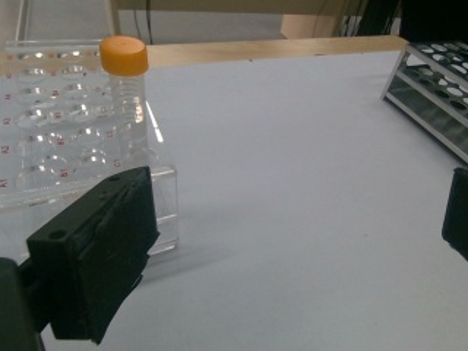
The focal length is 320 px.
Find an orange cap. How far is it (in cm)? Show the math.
Pixel: (123, 48)
Opposite edges: (101, 55), (146, 55)
Span in the image = 146 - 101 = 45 px
Actual span ≈ 2.0 cm
Depth = focal length × actual span / span in the image = 320 × 2.0 / 45 = 14.2 cm
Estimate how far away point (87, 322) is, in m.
0.06
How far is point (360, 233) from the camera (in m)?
0.25
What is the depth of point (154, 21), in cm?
205.4
